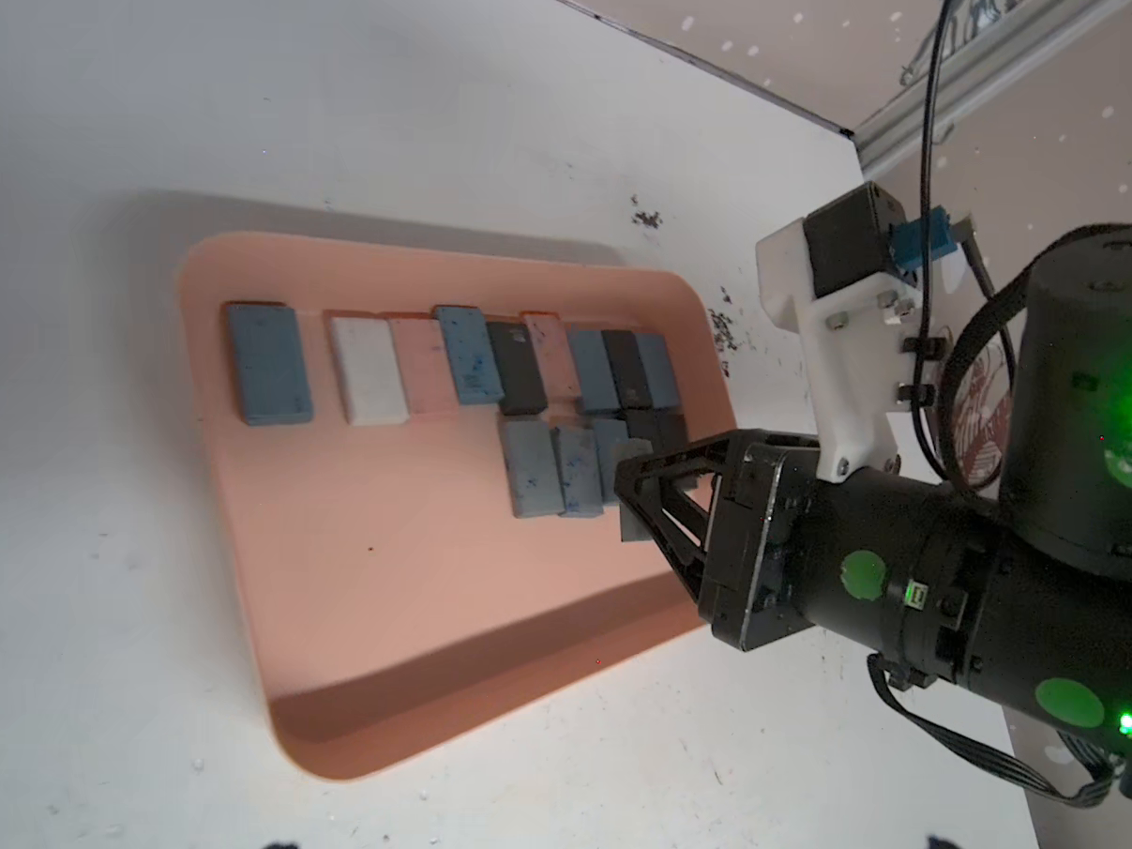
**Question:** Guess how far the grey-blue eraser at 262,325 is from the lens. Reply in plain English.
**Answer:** The grey-blue eraser at 262,325 sits 25.3 centimeters from the camera.

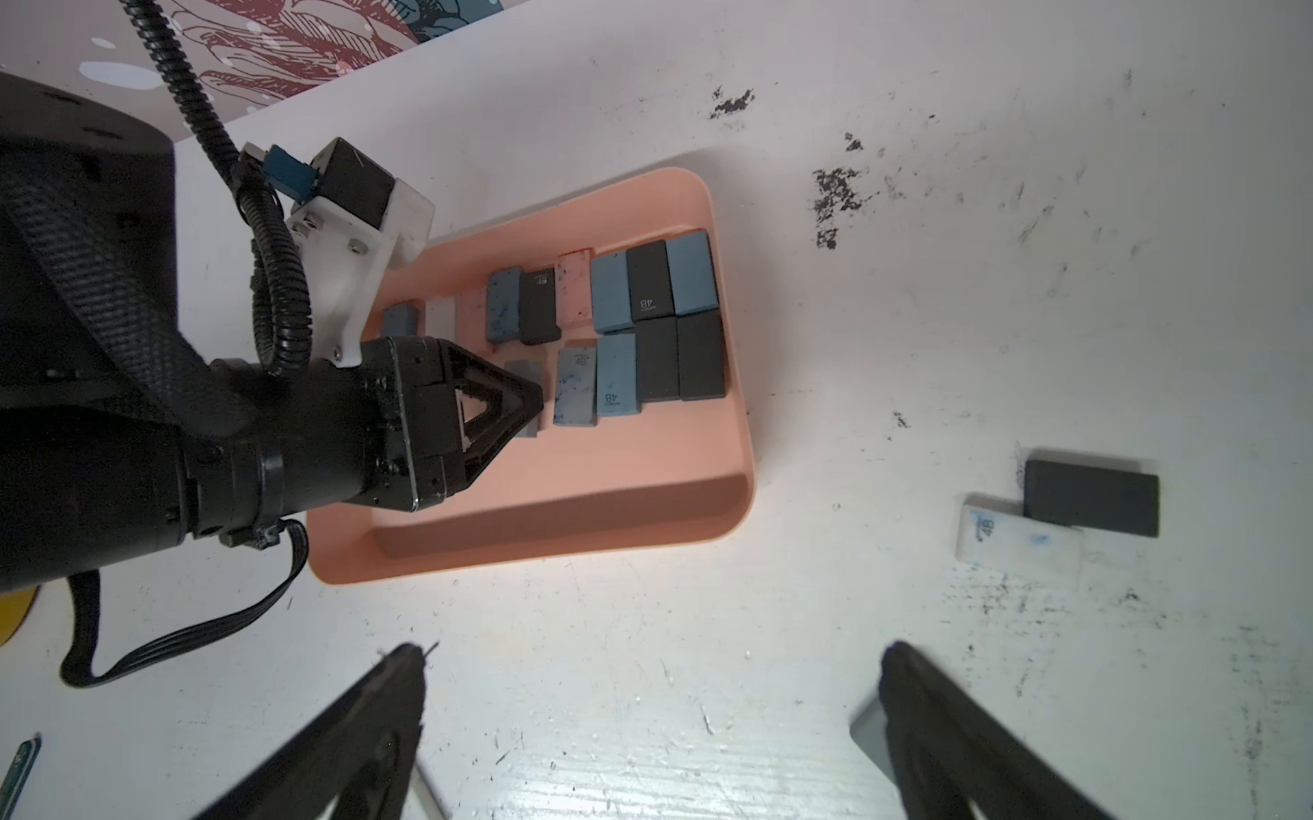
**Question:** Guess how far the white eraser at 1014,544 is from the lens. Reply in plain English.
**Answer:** The white eraser at 1014,544 sits 20.5 centimeters from the camera.

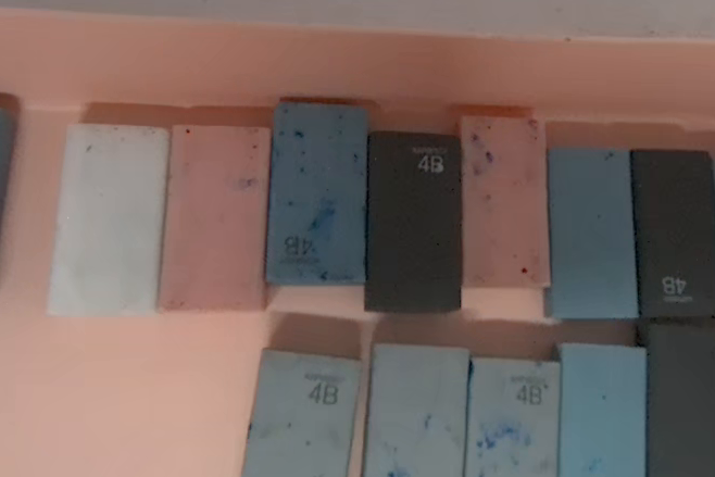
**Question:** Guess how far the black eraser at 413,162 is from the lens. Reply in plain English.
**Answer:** The black eraser at 413,162 sits 19.7 centimeters from the camera.

